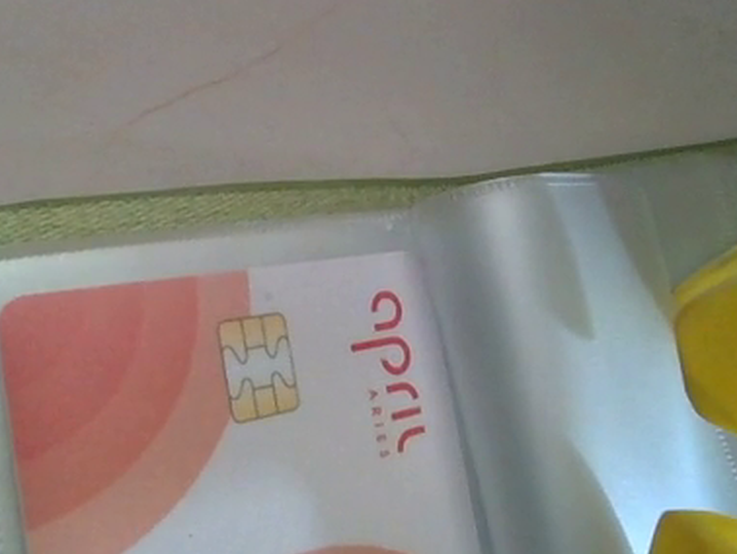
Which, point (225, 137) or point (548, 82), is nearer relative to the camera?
point (225, 137)

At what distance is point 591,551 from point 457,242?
0.042 m

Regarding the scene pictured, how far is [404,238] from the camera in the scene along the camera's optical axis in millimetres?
100

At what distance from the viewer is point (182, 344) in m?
0.083

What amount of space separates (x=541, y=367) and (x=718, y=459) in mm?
34

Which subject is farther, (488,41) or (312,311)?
(488,41)

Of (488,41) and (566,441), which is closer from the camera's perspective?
(566,441)

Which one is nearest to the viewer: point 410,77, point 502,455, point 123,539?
point 123,539

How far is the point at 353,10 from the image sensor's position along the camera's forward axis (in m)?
0.119

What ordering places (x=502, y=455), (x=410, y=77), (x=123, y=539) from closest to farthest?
(x=123, y=539), (x=502, y=455), (x=410, y=77)

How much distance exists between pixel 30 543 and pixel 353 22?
86 mm

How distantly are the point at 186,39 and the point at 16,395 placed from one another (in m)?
0.058

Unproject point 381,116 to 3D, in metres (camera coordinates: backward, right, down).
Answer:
(-0.118, 0.002, -0.025)

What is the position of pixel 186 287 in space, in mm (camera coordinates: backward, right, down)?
(-84, -20, 1)

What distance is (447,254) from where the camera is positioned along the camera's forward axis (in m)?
0.101

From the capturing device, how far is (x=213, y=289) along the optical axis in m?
0.086

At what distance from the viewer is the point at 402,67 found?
0.395 feet

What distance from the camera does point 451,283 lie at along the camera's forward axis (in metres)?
0.100

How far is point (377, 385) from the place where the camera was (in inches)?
3.71

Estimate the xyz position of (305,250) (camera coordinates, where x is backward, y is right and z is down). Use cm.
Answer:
(-9.3, -0.8, -0.3)

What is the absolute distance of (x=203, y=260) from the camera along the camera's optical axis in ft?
0.283

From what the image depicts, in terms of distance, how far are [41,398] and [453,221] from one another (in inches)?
2.15

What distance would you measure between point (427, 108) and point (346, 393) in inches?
2.02
